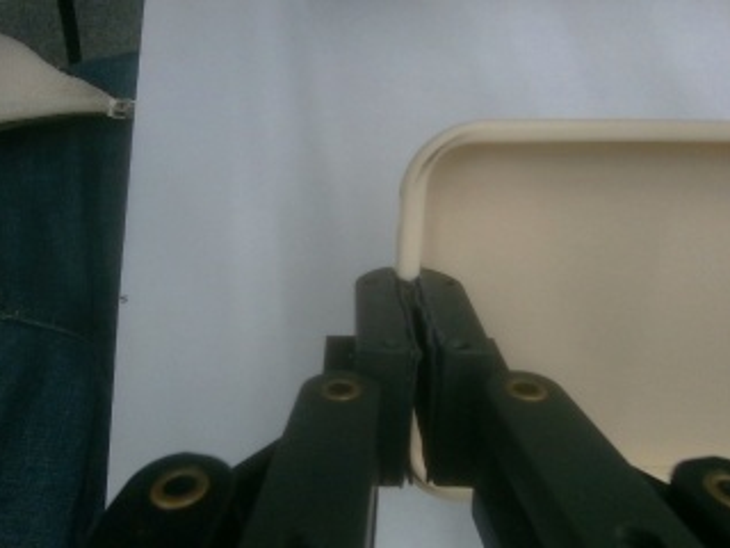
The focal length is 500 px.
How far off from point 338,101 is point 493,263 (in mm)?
136

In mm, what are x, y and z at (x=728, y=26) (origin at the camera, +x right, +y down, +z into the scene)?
(185, -126, 252)

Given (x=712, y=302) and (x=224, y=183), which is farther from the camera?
(x=224, y=183)

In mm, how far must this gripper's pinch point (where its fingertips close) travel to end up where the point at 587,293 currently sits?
49

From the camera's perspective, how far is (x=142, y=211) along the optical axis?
202 millimetres

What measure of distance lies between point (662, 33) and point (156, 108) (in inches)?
9.82

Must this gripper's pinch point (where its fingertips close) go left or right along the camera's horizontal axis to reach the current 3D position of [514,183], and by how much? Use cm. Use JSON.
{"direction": "right", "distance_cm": 2.7}

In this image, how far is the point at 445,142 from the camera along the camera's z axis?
98 millimetres

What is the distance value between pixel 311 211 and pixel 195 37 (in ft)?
0.368

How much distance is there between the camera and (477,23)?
24.7 centimetres

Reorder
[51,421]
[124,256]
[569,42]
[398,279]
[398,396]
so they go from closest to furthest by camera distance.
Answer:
[398,396]
[398,279]
[124,256]
[51,421]
[569,42]

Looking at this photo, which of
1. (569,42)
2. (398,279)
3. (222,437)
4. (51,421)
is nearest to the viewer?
(398,279)

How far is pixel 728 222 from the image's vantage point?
0.118 m

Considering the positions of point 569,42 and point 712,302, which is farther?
point 569,42

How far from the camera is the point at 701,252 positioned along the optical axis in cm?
12.0

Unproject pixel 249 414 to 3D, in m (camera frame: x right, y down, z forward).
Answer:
(-0.041, 0.049, 0.174)

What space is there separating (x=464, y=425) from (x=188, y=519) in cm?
4.3

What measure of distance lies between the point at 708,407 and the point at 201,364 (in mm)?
156

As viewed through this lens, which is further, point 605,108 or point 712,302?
point 605,108

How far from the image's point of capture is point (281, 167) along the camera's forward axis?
0.212 m

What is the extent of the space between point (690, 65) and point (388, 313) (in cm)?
24.3

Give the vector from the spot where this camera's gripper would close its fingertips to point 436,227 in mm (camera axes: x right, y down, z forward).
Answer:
(10, -18, 6)

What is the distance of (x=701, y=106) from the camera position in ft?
0.763

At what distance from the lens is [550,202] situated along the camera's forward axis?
117 mm

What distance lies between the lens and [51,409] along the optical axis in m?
0.222

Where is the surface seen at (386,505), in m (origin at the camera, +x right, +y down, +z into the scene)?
(0.007, 0.077, 0.164)

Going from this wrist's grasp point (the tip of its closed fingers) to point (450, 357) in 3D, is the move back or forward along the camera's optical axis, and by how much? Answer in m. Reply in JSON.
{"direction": "back", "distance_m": 0.037}
